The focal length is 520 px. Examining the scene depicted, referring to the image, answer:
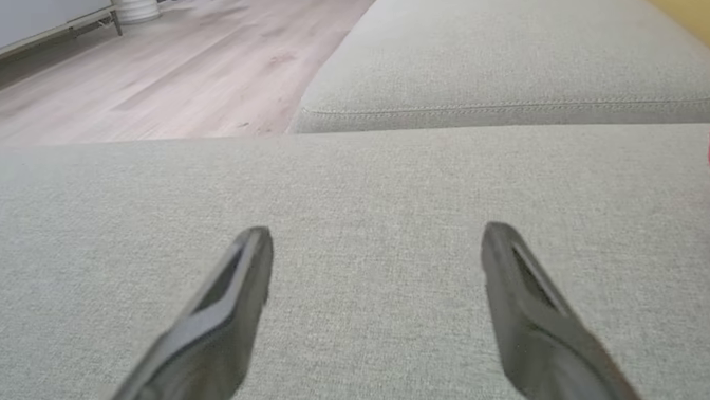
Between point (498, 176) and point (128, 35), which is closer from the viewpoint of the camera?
point (498, 176)

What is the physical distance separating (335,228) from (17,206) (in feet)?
0.88

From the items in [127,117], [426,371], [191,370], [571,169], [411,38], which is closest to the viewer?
[191,370]

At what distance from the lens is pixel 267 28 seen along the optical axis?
266.4 cm

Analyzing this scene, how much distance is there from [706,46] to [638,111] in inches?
8.39

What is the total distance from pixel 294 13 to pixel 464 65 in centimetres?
249.9

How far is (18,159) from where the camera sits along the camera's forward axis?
0.52 m

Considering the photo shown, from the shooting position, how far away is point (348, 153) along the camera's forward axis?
0.41m

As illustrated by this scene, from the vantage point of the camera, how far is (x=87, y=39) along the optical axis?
2.97m

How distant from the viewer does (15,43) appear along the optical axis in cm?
228.2

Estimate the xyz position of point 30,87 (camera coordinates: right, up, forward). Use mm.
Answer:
(-1389, 482, 2240)

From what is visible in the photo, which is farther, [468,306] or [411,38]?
[411,38]

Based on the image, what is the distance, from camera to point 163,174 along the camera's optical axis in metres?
0.42

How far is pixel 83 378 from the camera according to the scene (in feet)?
0.80

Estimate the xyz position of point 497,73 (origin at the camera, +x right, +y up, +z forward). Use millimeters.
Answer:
(170, 151, 616)

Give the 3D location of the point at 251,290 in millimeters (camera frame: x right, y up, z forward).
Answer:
(-18, -16, 92)

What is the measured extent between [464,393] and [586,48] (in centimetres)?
55.3

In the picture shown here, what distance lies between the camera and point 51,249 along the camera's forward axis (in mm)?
342

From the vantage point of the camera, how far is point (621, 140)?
0.39 metres

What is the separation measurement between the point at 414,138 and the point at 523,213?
0.16m

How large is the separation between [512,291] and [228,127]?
1538 millimetres

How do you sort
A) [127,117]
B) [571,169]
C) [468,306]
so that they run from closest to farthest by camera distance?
[468,306] < [571,169] < [127,117]
